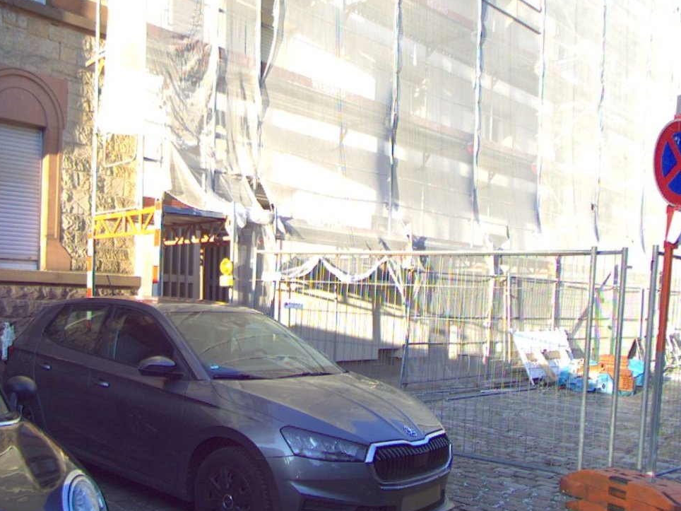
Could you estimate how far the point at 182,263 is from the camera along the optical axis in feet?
36.6

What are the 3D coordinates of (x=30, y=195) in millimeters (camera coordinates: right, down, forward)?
(-4025, -775, 8697)

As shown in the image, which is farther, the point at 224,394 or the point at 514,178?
the point at 514,178

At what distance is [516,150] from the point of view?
49.4 ft

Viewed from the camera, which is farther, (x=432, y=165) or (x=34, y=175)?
(x=432, y=165)

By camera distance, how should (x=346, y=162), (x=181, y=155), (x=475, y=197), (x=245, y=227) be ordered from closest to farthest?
(x=181, y=155) < (x=245, y=227) < (x=346, y=162) < (x=475, y=197)

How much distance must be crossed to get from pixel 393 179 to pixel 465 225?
15.9 feet

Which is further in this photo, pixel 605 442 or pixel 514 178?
pixel 514 178

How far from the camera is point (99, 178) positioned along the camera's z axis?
9319 millimetres

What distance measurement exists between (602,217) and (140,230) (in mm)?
13221

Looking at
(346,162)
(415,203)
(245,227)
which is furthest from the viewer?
(415,203)

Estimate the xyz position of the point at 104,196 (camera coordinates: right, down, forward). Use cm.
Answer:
(-325, -80, 935)

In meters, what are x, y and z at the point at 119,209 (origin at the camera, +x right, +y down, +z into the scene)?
(-2.72, -0.56, 8.40)

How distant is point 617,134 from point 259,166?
427 inches

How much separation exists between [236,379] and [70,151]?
5953mm

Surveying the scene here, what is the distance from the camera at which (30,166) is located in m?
8.74

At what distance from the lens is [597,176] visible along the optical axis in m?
18.0

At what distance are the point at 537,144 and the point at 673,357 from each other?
6127 millimetres

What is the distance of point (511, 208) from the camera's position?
17.8m

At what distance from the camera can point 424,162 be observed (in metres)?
14.6

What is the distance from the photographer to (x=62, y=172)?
29.1ft

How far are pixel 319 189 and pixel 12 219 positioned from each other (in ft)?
13.9

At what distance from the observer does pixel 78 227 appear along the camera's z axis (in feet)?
29.6
